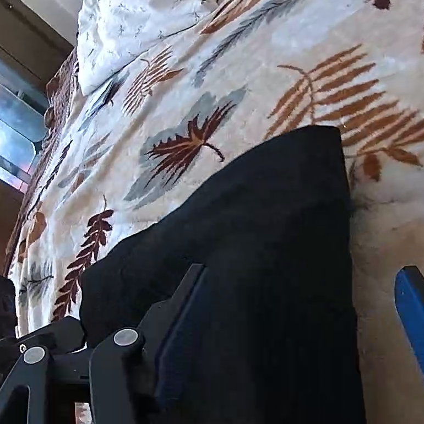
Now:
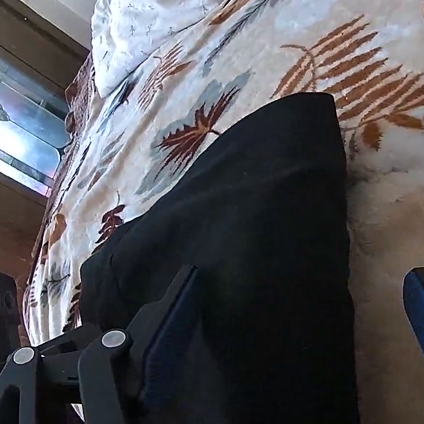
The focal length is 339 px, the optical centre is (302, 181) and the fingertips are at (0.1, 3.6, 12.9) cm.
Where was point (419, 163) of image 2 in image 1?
[415, 197]
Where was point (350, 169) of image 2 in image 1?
[352, 198]
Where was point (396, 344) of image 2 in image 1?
[392, 352]
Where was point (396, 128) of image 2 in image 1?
[394, 162]
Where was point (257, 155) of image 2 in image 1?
[271, 183]
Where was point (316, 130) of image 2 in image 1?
[324, 163]
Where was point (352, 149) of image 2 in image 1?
[352, 177]
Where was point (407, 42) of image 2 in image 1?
[404, 77]
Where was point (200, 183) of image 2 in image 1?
[211, 204]
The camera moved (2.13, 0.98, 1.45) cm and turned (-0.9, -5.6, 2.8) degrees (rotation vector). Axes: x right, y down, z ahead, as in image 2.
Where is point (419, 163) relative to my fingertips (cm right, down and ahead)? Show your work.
Same point in image 1: (415, 197)
Lens distortion: small
Without the rotation = (415, 197) rotated by (0.9, 5.6, -2.8) degrees = (454, 186)
Disparity in x = 454 − 419 = 35 px
Pixels from centre = 454 − 302 = 152 px
Depth = (focal length × move right − pixels from centre × move ahead) / disparity = (339 × 2.13 − 152 × 1.45) / 35 = (722.07 − 220.4) / 35 = 501.67 / 35 = 14.3 cm
Right of the camera ≈ 5.2 cm
Down from the camera ≈ -0.8 cm
From the fingertips = (right, down, depth) − fingertips = (5.2, -0.8, 14.3) − (0.1, 3.6, 12.9) = (5.1, -4.4, 1.4) cm
Between the fingers? no
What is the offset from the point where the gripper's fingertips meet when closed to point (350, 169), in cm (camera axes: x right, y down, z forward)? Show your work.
Same point in image 1: (352, 198)
Lens distortion: small
Without the rotation = (352, 198) rotated by (0.9, 5.6, -2.8) degrees = (387, 190)
Disparity in x = 387 − 350 = 37 px
Pixels from centre = 387 − 302 = 85 px
Depth = (focal length × move right − pixels from centre × move ahead) / disparity = (339 × 2.13 − 85 × 1.45) / 37 = (722.07 − 123.25) / 37 = 598.82 / 37 = 16.2 cm
Right of the camera = (x − centre x) × depth / focal length = (350 − 302) × 16.2 / 339 = 2.3 cm
Down from the camera = (y − centre y) × depth / focal length = (169 − 181) × 16.2 / 339 = -0.6 cm
From the fingertips = (right, down, depth) − fingertips = (2.3, -0.6, 16.2) − (0.1, 3.6, 12.9) = (2.2, -4.2, 3.3) cm
Between the fingers? no
